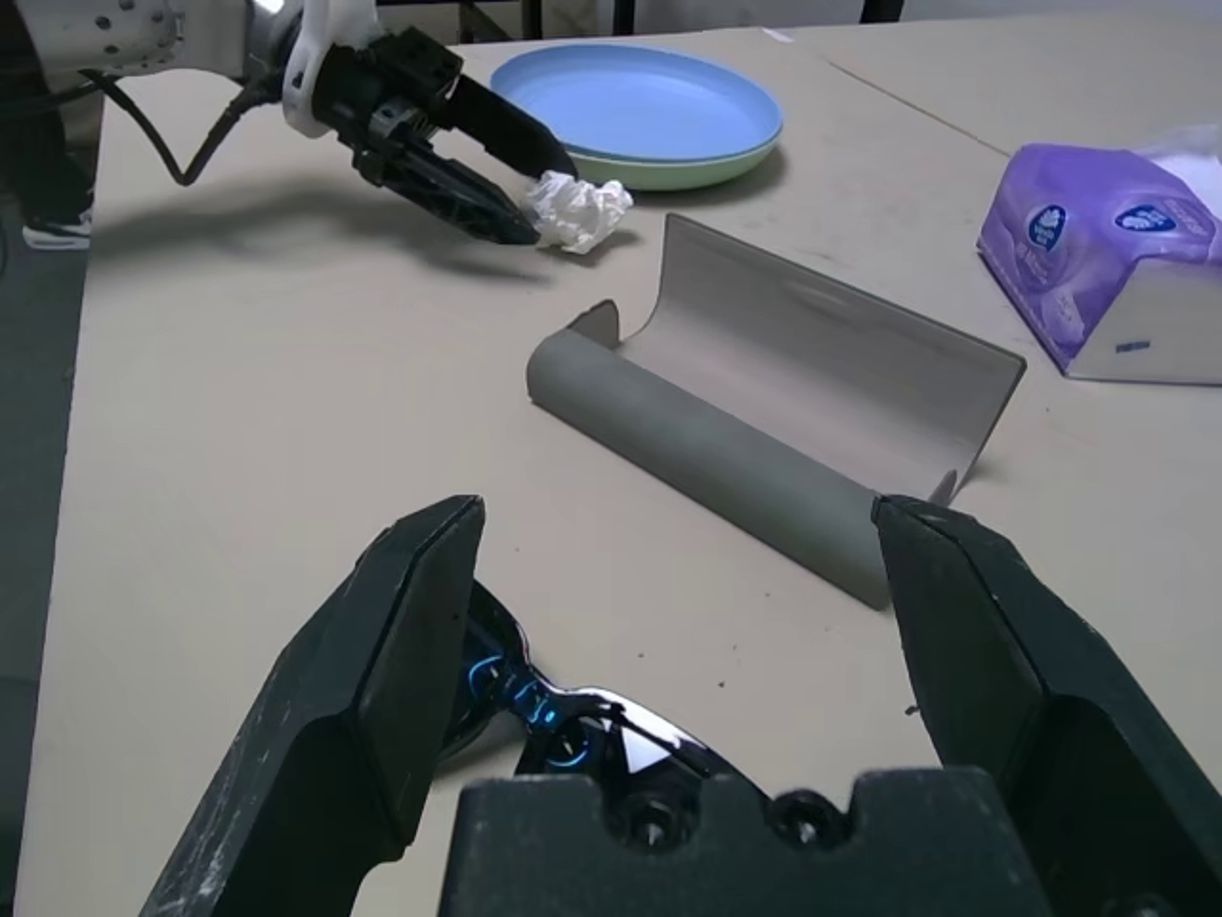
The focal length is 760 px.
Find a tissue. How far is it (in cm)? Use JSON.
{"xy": [575, 214], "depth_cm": 37.3}
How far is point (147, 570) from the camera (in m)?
0.221
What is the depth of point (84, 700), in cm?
18.9
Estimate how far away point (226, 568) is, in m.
0.224
